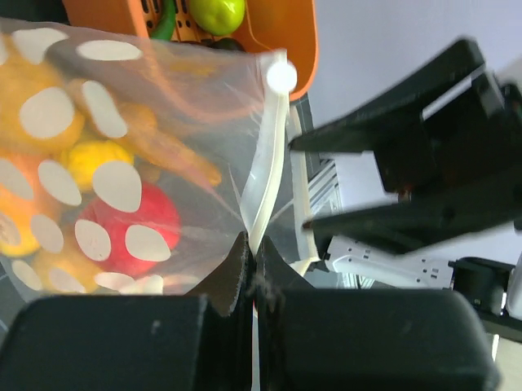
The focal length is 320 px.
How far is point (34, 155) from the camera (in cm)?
19.8
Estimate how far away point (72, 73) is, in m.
0.180
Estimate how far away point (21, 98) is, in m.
0.192
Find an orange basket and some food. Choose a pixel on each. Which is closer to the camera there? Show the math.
Orange basket: at (274, 24), depth ~ 45.3 cm
Food: at (220, 16), depth ~ 41.2 cm
Compare the depths: 41.2 < 45.3
Closer: food
